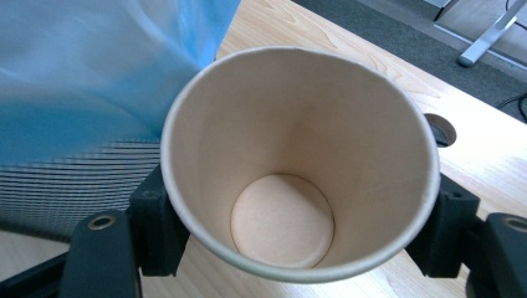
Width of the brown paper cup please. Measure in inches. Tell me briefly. Looks like 2.9 inches.
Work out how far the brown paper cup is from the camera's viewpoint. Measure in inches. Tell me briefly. 6.6 inches from the camera.
